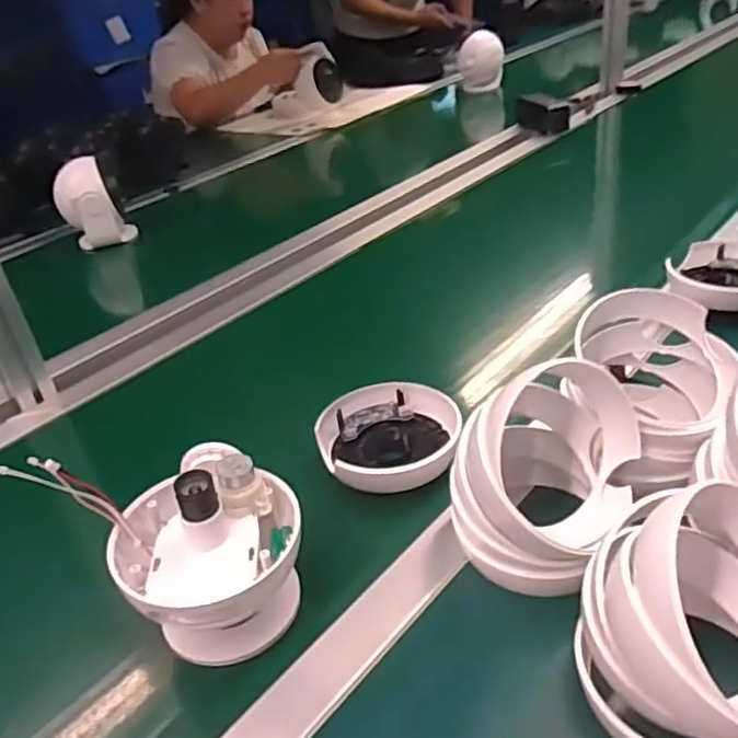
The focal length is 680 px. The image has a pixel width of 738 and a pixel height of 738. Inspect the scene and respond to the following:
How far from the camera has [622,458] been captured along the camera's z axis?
0.46 metres

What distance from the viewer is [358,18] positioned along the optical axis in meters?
2.57

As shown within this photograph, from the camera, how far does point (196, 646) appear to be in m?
0.43

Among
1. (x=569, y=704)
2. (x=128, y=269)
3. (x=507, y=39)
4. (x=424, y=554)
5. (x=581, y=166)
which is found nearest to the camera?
(x=569, y=704)

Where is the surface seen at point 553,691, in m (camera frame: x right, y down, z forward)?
(0.106, 0.185, 0.392)

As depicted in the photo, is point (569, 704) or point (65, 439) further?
point (65, 439)

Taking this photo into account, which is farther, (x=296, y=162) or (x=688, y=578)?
(x=296, y=162)

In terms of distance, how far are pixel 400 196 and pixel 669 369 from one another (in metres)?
0.81

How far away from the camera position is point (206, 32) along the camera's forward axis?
1.94m

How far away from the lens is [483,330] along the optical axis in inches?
69.10

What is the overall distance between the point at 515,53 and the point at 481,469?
2.39 meters

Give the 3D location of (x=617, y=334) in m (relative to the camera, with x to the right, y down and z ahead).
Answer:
(0.203, -0.028, 0.560)

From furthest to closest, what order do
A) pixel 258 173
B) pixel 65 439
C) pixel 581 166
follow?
1. pixel 258 173
2. pixel 581 166
3. pixel 65 439

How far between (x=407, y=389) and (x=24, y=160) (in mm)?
1063

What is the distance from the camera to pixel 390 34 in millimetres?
2561

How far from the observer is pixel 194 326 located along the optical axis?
95.1 cm

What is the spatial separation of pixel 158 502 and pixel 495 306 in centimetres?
140.5

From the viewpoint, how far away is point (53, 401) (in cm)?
74.9

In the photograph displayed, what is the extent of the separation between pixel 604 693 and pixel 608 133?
5.222 ft

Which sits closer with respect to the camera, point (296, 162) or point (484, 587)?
point (484, 587)

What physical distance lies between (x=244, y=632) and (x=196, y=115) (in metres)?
1.60

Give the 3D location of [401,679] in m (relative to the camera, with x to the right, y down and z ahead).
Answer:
(0.019, 0.185, 0.406)

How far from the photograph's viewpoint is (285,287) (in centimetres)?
110.4
